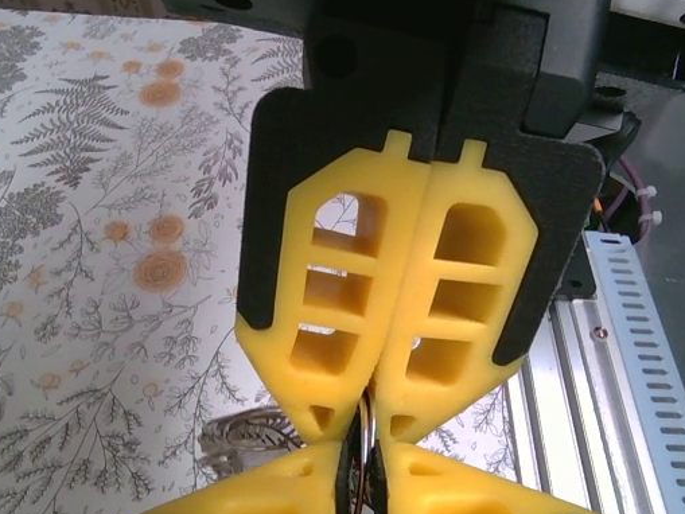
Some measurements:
Q: Please tell me whether pixel (473, 241) or pixel (41, 373) is farther from the camera.
A: pixel (473, 241) B: pixel (41, 373)
A: B: pixel (41, 373)
Q: Find the distance between pixel (474, 224) and the camera.
A: 0.187m B: 0.089m
A: B: 0.089m
Q: Is pixel (397, 338) farther from the camera than pixel (151, 90), or is it the other way around?
A: pixel (151, 90) B: pixel (397, 338)
A: A: pixel (151, 90)
Q: From this vantage point, how far off is pixel (421, 240)?
A: 0.041m B: 0.020m C: 0.167m D: 0.083m
A: D: 0.083m
Q: distance from camera to pixel (532, 191)?
A: 0.133m B: 0.080m
A: B: 0.080m
Q: Could you tell me how far apart pixel (474, 224) and pixel (151, 90) really are?
A: 0.348m B: 0.517m C: 0.768m
A: B: 0.517m
Q: How far off is pixel (41, 373) from pixel (473, 241)?
A: 0.196m B: 1.146m C: 0.354m D: 0.637m
A: C: 0.354m
